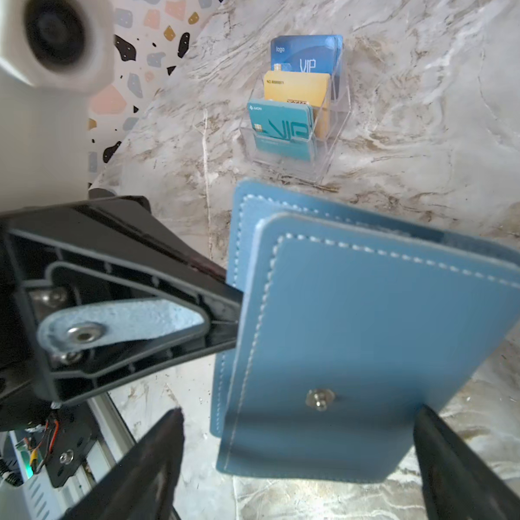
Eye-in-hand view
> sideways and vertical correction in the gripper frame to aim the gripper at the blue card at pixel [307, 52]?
0.6 centimetres to the right and 13.3 centimetres up
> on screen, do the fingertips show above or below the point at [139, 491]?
above
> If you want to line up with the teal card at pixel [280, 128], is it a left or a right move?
left
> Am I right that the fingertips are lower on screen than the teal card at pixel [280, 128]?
yes
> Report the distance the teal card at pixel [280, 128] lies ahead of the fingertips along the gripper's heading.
29.7 centimetres
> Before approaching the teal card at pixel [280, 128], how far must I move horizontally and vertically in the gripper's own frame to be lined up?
2.4 centimetres to the left and 6.3 centimetres up
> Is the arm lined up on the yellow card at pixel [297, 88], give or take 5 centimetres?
no
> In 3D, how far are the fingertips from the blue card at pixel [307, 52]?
33.9 centimetres
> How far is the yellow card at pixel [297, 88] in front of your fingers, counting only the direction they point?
29.7 centimetres
